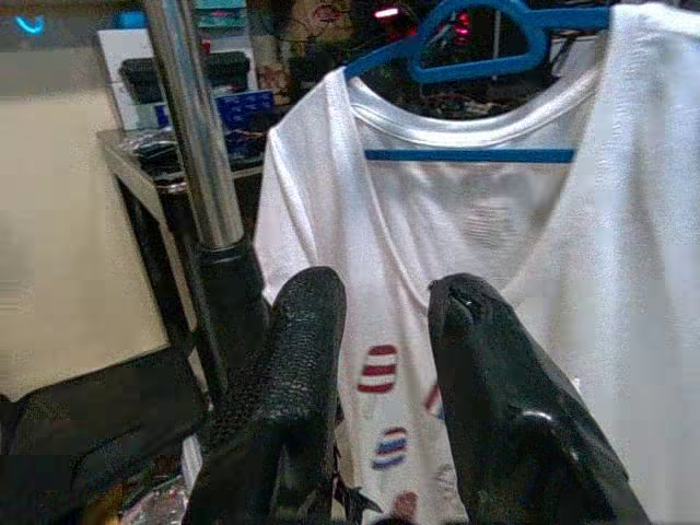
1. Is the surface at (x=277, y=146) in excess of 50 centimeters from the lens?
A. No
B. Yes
A.
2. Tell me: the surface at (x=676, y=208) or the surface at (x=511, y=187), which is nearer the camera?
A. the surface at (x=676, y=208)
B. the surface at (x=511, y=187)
A.
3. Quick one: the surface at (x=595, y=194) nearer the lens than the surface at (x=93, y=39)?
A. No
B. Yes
B.
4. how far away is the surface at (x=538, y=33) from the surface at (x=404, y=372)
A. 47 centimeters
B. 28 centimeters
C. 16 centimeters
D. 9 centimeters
B.
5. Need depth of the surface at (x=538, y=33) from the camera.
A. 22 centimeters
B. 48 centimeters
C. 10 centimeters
A.
